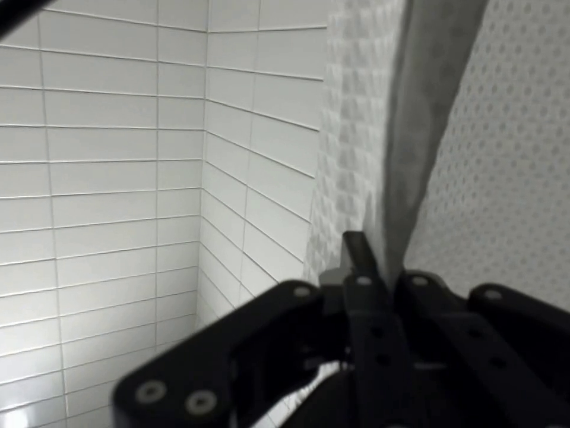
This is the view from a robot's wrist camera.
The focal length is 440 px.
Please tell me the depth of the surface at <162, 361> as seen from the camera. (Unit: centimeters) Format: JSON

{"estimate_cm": 9.1}

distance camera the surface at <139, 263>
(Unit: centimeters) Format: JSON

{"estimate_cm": 111.1}

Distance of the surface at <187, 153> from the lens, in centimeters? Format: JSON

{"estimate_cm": 108.8}

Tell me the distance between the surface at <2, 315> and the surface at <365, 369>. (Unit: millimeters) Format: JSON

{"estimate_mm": 1130}

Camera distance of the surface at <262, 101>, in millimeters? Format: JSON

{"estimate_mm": 835}

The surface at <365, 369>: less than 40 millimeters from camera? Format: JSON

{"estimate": false}

